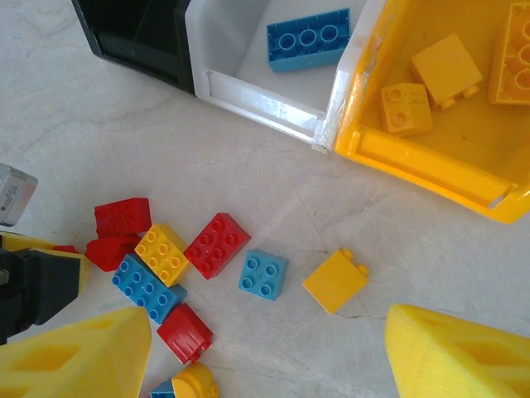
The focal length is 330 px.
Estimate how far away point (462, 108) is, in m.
0.232
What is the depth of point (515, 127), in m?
0.222
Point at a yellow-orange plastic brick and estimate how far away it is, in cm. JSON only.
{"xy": [337, 279], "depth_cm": 24.1}
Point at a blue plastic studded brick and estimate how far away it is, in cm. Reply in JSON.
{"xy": [310, 41], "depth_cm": 25.6}
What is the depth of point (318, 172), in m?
0.264
